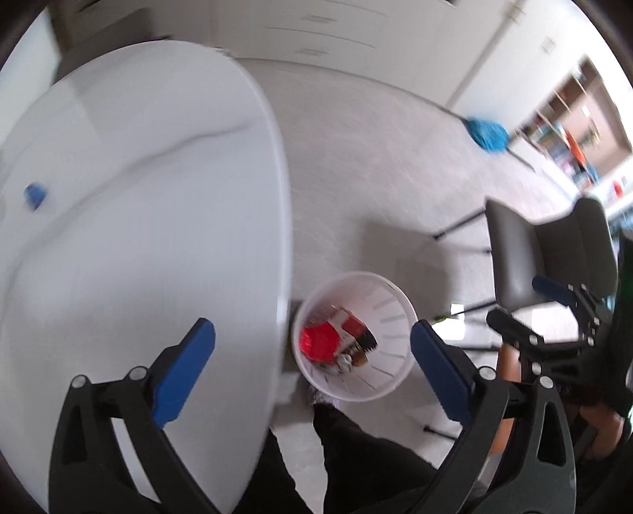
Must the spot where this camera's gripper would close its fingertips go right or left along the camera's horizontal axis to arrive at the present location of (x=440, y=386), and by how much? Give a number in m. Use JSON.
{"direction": "right", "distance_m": 0.051}

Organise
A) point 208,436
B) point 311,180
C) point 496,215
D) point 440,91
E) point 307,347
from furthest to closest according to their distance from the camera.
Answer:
point 440,91, point 311,180, point 496,215, point 307,347, point 208,436

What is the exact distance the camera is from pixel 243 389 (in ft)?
0.594

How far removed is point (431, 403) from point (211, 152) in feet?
4.140

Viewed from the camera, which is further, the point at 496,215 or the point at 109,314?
the point at 496,215

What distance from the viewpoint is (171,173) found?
0.230 m

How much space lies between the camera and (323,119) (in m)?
1.309

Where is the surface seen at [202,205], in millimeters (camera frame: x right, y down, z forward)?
(-110, -53, 224)

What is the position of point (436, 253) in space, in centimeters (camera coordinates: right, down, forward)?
(65.3, -2.2, 115.2)

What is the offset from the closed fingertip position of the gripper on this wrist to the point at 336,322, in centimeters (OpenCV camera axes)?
(5.8, 11.7, 42.3)

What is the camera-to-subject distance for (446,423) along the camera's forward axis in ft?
2.908

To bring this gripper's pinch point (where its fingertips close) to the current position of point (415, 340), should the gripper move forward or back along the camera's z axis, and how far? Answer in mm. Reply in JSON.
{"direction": "back", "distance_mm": 26}

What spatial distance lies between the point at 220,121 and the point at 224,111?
0.022 meters

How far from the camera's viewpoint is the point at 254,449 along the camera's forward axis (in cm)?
16.4

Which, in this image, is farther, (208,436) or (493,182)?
(493,182)

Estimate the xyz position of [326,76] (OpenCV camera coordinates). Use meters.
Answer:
(0.114, -1.389, 1.483)

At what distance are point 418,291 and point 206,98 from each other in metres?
1.105

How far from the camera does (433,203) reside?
125.3 centimetres

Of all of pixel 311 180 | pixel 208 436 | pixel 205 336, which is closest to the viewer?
pixel 205 336

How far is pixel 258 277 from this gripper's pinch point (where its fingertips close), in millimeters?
96

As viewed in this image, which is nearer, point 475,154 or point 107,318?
point 107,318

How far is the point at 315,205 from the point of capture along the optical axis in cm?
111.2

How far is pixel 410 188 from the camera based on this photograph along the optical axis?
1.253m

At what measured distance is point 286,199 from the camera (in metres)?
0.244

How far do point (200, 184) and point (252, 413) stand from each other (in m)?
0.231

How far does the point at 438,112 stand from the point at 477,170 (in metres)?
0.623

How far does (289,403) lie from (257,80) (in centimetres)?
192.9
